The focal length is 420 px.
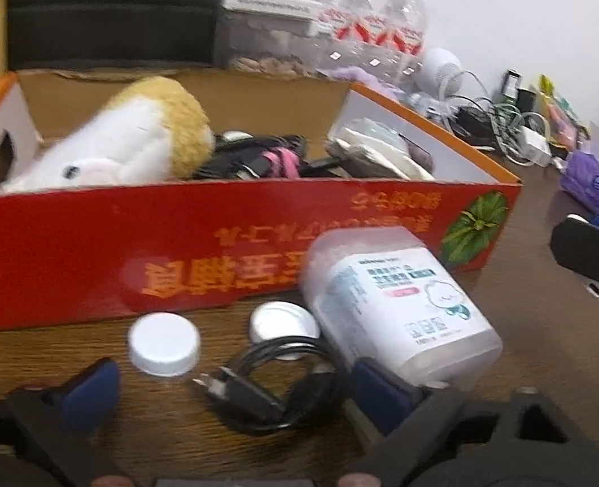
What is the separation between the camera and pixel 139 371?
0.159m

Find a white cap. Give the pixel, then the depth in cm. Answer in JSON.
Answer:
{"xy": [165, 343], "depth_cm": 16.3}

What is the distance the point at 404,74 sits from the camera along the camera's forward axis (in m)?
0.592

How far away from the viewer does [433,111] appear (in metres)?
0.631

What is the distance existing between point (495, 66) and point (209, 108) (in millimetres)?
602

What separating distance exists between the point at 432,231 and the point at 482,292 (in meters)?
0.071

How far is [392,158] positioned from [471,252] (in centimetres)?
8.4

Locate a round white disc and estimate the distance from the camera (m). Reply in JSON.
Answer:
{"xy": [285, 323], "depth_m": 0.189}

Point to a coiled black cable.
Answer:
[268,391]

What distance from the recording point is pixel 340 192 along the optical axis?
187 mm

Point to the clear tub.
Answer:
(398, 300)

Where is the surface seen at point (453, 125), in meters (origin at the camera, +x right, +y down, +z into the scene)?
(0.263, -0.198, 0.660)

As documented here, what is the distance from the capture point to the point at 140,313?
0.181 m

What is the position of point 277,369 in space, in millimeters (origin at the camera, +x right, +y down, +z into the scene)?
(-9, 55, 178)

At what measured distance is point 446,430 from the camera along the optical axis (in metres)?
0.080

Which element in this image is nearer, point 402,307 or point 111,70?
point 402,307

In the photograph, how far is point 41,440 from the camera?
0.063m

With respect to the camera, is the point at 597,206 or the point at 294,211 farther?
the point at 597,206

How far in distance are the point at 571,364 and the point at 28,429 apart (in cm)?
28.3

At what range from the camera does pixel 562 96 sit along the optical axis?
762 millimetres
